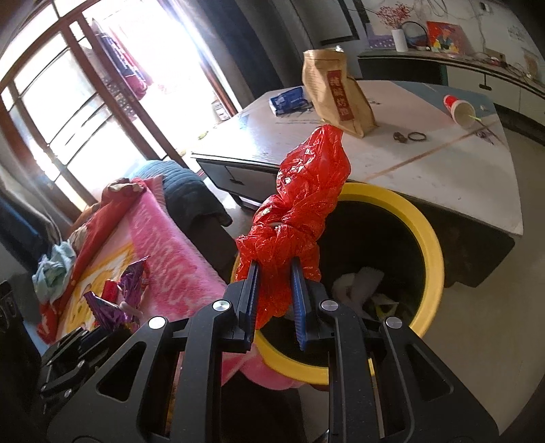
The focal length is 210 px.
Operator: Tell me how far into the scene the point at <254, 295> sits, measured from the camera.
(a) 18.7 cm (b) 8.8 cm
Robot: (b) 8.8 cm
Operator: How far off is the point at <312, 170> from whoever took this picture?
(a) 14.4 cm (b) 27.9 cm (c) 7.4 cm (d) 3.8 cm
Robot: (a) 14.4 cm
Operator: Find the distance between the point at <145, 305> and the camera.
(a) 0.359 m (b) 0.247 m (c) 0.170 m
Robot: (b) 0.247 m
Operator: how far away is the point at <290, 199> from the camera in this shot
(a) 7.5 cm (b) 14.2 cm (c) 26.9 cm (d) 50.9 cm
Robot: (b) 14.2 cm
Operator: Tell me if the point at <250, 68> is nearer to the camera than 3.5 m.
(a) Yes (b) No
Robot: (a) Yes
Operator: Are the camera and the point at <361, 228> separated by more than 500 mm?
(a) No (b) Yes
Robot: (a) No
